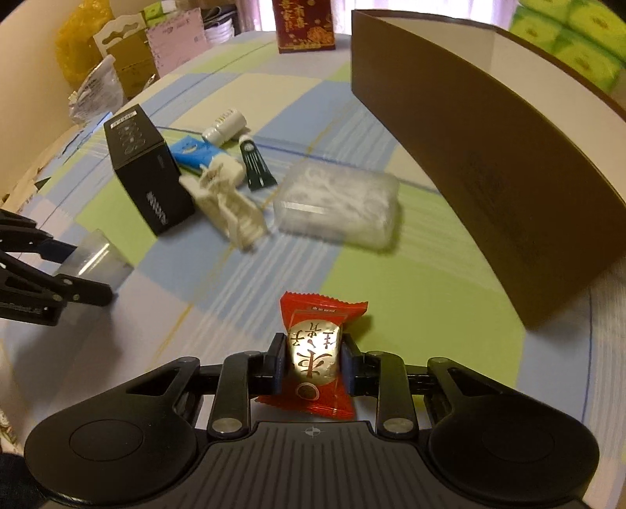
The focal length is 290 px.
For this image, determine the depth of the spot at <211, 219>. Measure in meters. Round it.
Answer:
About 0.21 meters.
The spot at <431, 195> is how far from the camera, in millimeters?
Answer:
About 222 millimeters.
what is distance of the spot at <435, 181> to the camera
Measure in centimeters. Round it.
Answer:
About 22 centimeters.
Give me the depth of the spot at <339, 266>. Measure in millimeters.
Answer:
About 194 millimeters.
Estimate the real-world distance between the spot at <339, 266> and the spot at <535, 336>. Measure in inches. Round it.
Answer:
About 6 inches.
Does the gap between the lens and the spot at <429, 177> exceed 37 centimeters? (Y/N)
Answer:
N.
